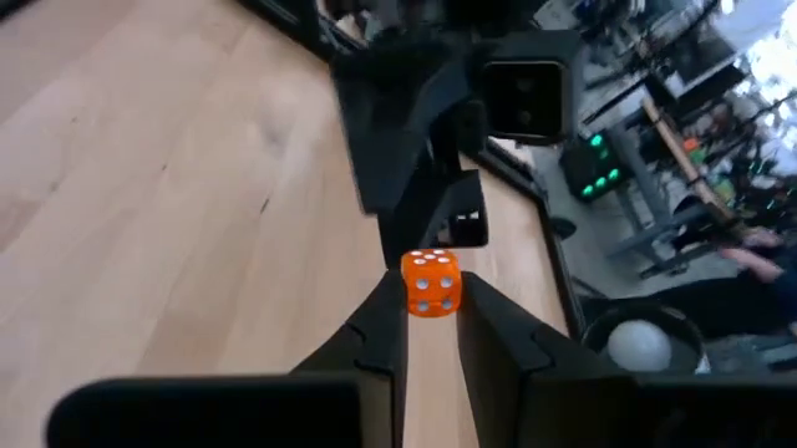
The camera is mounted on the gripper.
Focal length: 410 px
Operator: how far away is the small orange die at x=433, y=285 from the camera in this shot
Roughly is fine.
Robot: It's about 0.10m away.
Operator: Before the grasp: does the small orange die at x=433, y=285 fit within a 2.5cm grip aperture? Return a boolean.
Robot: True
